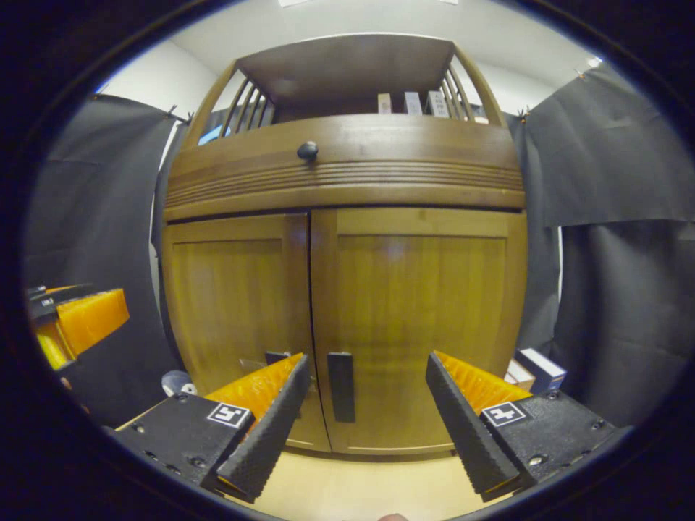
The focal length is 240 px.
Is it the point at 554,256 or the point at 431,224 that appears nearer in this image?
the point at 431,224

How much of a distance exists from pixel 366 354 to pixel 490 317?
159 millimetres

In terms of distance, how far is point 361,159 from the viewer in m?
0.232

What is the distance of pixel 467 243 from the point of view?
0.227m

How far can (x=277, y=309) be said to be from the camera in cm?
26.3

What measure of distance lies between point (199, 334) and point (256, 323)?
125 mm

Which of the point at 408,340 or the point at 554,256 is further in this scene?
the point at 554,256

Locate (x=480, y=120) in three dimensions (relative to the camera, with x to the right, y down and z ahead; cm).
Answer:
(54.4, -68.6, 68.9)

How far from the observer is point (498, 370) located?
23.0cm

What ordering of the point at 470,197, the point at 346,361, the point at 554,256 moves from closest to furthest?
the point at 470,197 < the point at 346,361 < the point at 554,256

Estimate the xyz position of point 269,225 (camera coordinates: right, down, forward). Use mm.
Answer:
(-89, -45, 252)

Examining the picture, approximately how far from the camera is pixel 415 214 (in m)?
0.230

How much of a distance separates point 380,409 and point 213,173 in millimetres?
445

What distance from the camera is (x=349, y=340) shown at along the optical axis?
0.256m

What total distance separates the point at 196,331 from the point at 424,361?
33.5cm

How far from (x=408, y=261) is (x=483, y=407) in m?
0.187

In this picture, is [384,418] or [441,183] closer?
[441,183]

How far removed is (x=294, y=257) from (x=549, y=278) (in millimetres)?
945

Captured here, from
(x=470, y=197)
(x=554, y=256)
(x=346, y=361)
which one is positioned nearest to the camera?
(x=470, y=197)

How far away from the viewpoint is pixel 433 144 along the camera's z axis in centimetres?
22.0

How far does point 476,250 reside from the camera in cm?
22.7

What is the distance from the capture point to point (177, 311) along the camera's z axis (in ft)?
0.958

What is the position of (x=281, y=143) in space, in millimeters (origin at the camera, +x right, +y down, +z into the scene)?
(-84, -165, 247)
